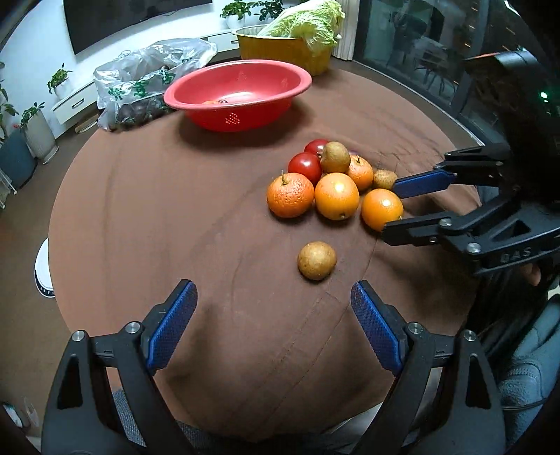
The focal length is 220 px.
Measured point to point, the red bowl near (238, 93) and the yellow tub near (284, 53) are 137mm apart.
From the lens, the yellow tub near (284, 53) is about 319mm away.
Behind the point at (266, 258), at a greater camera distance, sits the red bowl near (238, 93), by 148mm.
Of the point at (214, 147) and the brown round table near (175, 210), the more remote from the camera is the point at (214, 147).
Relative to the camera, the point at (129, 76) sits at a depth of 287mm.
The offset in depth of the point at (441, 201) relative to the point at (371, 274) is 40mm.
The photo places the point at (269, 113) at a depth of 227mm.
